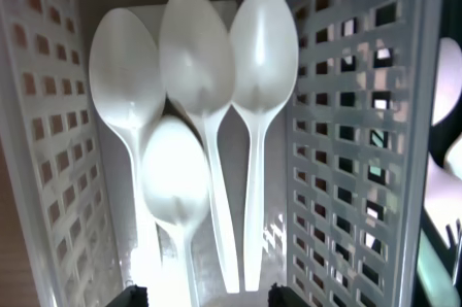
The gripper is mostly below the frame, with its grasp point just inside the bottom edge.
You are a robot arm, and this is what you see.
### Approach-axis distance from fingertips to the white plastic spoon at (194, 41), please. No need to be exact. Don't use digits.
Ten centimetres

### How do I reposition the tool tip sideways and up or down so it's aimed at the white plastic spoon at (194, 41)? No need to be exact. Don't use digits.
Zero centimetres left / six centimetres up

